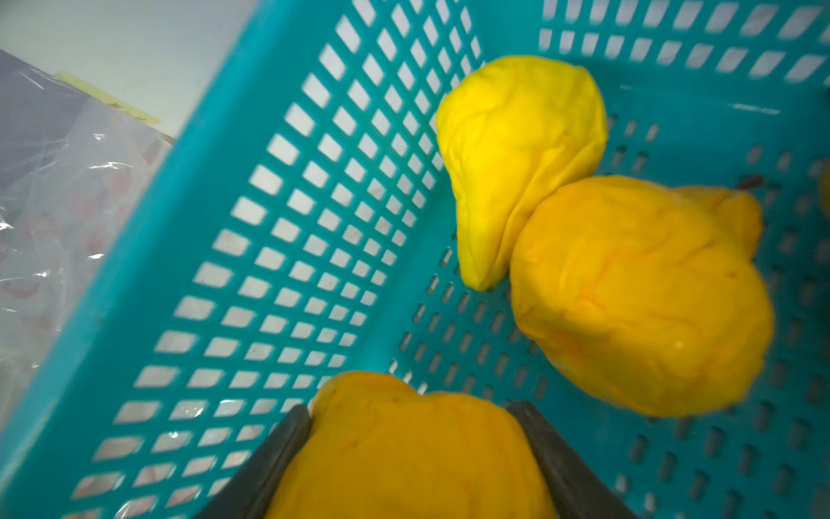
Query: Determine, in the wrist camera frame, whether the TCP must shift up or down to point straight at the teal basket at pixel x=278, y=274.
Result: up
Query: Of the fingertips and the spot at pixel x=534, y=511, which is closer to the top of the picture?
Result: The fingertips.
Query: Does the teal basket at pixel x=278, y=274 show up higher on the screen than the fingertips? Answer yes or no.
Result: Yes.
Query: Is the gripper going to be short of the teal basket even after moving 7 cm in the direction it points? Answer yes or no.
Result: No.
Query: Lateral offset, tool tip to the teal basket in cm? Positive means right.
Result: -4.9
